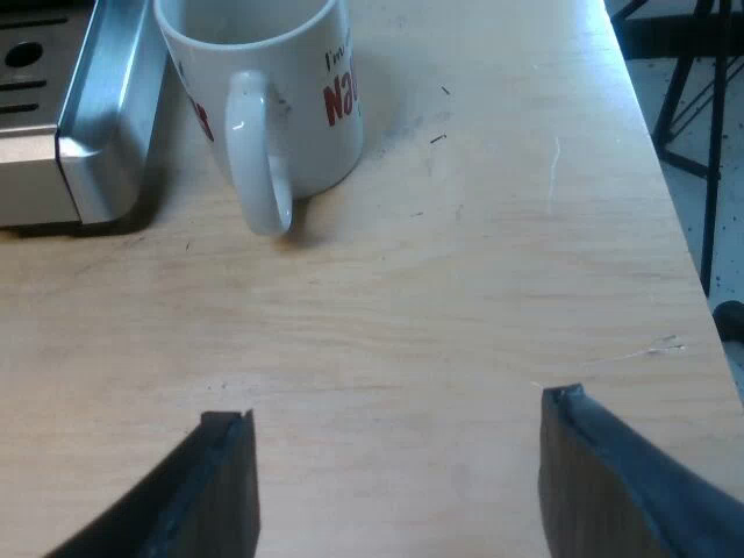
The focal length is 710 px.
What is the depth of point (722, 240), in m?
1.333
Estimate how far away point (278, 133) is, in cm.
31.2
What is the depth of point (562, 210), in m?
0.351
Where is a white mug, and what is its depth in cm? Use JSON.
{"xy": [264, 66], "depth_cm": 29.1}
